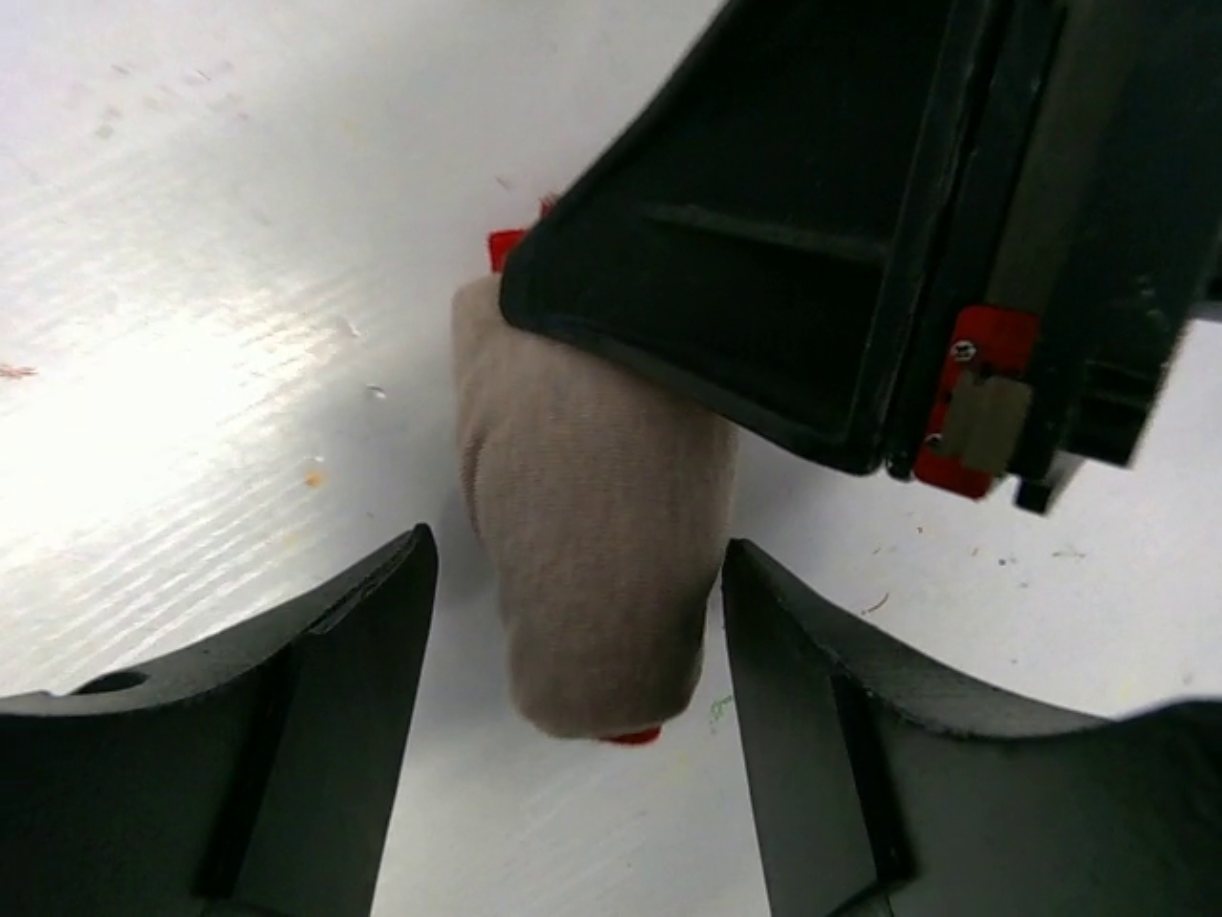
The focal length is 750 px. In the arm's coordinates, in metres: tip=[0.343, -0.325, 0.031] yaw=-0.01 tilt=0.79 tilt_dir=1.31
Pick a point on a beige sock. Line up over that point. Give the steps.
Beige sock: pixel (596, 472)
Spot straight below the gripper: (578, 552)
Offset right in the picture ~ -0.002 m
Offset up in the picture ~ 0.019 m
Picture right, in the arm's axes = (cos(yaw), sin(yaw)) = (cos(-0.01), sin(-0.01)) = (1.000, -0.010)
Picture up, in the arm's axes = (-sin(yaw), cos(yaw)) = (0.010, 1.000)
Move = offset right * picture right + offset up * picture up = -0.002 * (1.000, -0.010) + 0.019 * (0.010, 1.000) = (-0.002, 0.019) m
New position = tip + move = (0.343, -0.325) + (-0.002, 0.019) = (0.341, -0.306) m
Length of the move = sqrt((-0.002)**2 + 0.019**2) = 0.019 m
Lined up before moving (within 0.02 m)? 0.019 < 0.02, so yes
